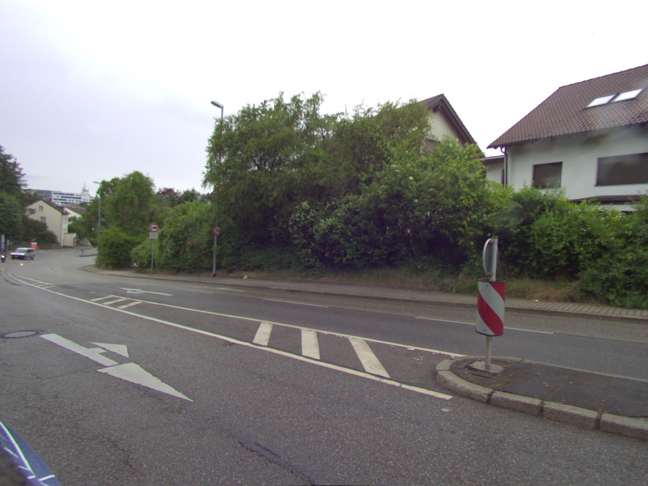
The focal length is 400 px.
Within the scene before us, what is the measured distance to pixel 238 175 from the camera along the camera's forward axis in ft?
66.7

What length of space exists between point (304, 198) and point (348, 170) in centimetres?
299

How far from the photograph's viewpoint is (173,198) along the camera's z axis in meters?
57.0

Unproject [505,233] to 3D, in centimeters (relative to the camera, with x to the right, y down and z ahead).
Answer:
(641, -35, 1411)

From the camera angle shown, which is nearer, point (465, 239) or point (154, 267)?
point (465, 239)

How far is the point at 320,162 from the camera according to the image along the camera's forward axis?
1784cm

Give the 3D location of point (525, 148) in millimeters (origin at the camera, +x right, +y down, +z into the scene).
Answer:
(11534, -5273, 22833)

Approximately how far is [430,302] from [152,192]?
4171 cm

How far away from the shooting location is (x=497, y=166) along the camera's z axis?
2622 centimetres

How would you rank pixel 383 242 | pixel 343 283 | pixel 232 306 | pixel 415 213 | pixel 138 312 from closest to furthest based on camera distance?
pixel 138 312 < pixel 232 306 < pixel 415 213 < pixel 383 242 < pixel 343 283

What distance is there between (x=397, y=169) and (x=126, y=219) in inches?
1563

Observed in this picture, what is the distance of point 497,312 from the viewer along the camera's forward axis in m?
10.2

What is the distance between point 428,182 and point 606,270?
6243 mm

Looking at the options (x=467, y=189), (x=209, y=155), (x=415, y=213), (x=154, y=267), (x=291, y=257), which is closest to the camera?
(x=467, y=189)

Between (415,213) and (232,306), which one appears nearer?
(232,306)

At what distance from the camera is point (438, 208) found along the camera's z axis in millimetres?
14534

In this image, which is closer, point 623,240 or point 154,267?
point 623,240

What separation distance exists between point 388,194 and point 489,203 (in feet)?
12.3

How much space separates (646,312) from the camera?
9.46m

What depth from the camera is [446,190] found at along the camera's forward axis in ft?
47.4

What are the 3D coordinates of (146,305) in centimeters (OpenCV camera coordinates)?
(-486, 165, 1120)

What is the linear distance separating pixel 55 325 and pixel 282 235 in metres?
13.2

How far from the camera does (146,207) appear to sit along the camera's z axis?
46.2 metres
